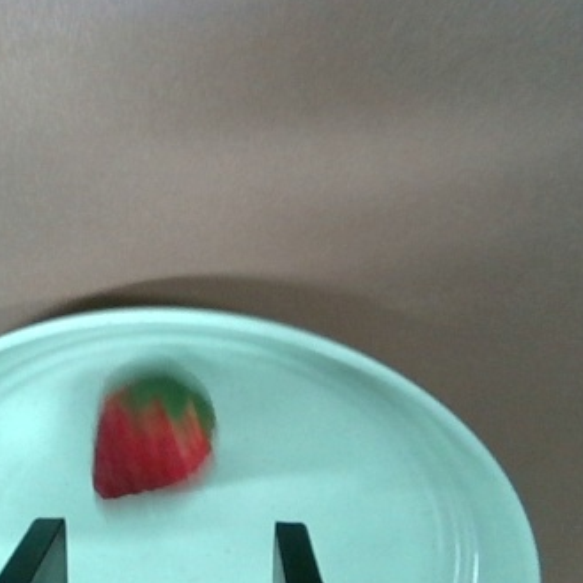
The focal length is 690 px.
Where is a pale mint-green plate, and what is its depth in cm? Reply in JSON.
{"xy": [334, 443], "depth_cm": 19.1}
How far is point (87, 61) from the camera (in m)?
0.155
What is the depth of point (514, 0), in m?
0.147
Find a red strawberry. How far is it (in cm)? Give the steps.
Pixel: (156, 420)
Endpoints: (154, 374), (154, 488)
Apparent span = 488 - 374 = 114 px
True span ~ 3.3 cm
Distance from the camera = focal length * true span / apparent span = 690 * 3.3 / 114 = 20.0 cm
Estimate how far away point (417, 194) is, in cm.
16.5
